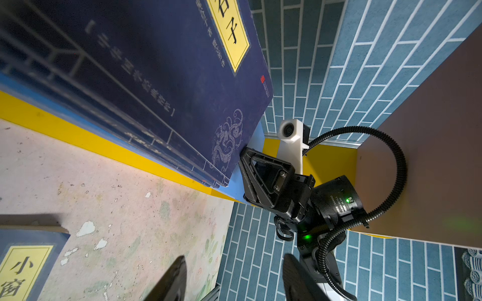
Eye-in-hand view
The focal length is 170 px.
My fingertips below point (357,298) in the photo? no
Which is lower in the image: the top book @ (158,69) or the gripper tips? the gripper tips
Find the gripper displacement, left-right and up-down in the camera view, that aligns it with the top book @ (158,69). 4.0 cm left; 9.0 cm up
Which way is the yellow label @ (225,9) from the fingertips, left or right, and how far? 0.5 cm left
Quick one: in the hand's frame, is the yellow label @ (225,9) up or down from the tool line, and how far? 12.6 cm up
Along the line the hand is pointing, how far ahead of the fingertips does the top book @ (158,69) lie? 4.3 cm
